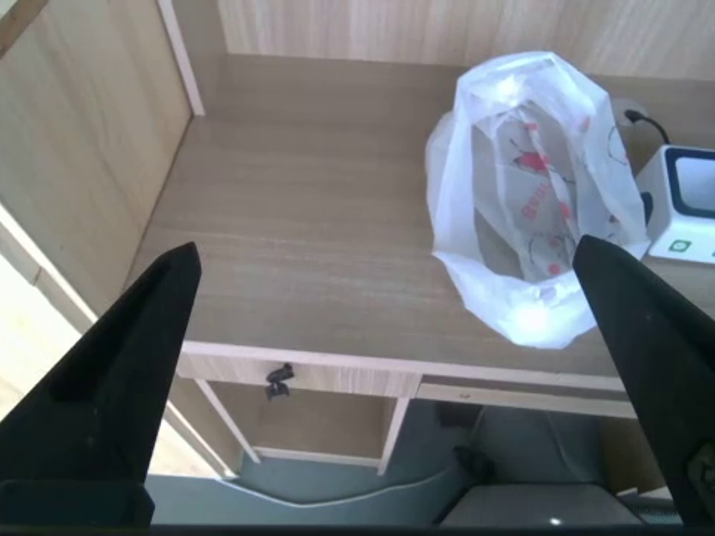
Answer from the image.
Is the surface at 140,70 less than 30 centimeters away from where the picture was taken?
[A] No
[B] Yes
A
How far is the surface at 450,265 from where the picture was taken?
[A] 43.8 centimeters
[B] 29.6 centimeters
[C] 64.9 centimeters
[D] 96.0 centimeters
A
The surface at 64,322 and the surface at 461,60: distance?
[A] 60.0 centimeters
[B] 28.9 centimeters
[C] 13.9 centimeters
A
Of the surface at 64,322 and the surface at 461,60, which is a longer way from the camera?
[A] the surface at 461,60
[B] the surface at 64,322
A
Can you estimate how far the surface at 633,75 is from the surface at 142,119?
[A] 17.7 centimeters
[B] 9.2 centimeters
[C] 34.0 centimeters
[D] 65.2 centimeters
D
